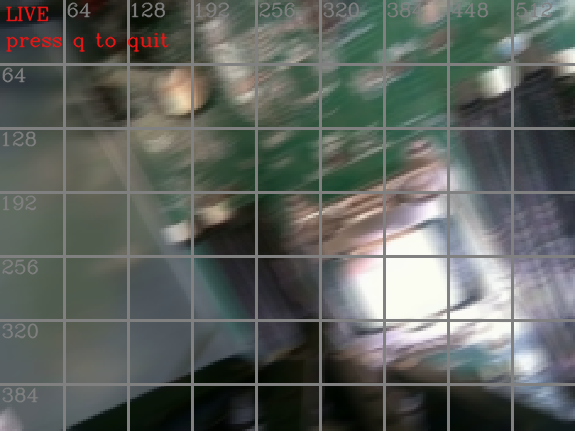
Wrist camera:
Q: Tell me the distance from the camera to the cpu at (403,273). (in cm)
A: 15.0 cm
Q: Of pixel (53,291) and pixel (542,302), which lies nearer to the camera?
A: Pixel (53,291)
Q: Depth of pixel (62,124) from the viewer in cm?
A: 14.2 cm
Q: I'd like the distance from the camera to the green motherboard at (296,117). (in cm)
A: 14.9 cm
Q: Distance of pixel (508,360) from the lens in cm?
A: 16.0 cm
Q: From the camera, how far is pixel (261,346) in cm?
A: 18.7 cm
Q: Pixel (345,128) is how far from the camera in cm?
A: 14.6 cm
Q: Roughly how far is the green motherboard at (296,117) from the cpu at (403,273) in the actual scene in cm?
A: 8.0 cm
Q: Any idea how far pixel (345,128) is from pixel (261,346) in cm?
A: 11.9 cm
